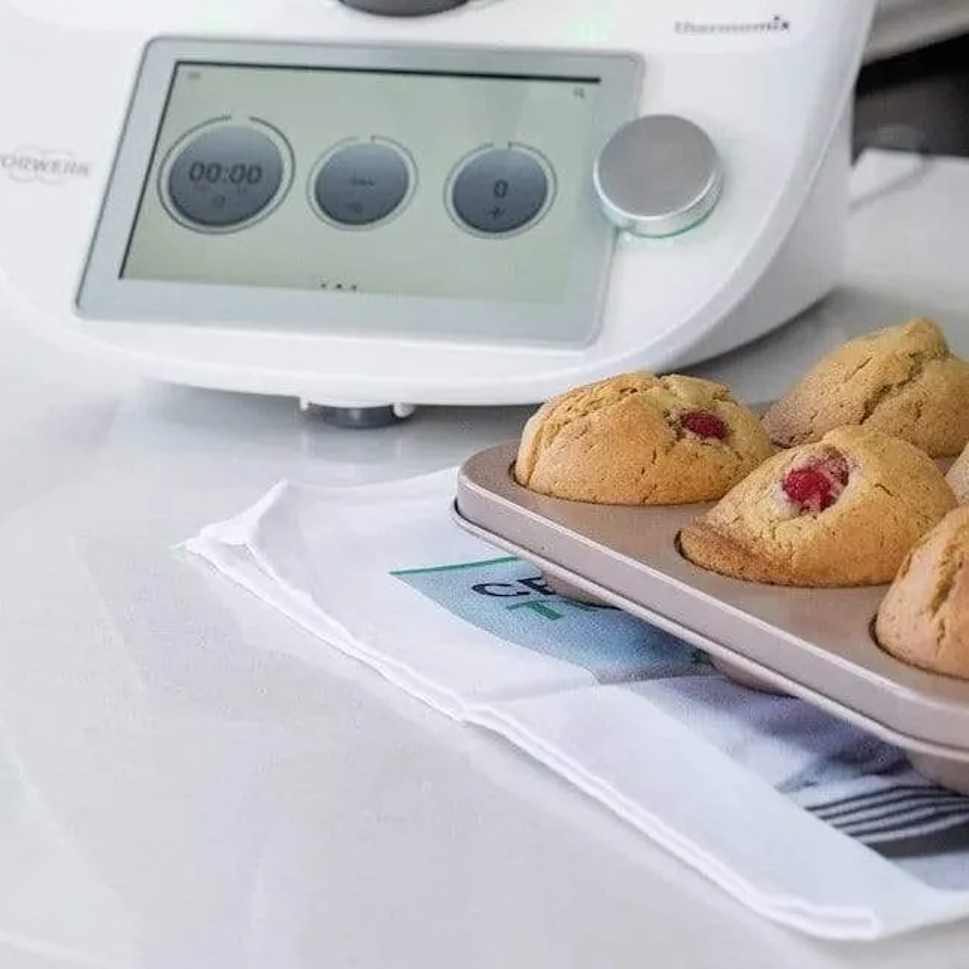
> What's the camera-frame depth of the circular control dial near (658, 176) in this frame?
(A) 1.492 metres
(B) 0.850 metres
A
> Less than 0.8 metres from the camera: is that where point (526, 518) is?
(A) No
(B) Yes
A
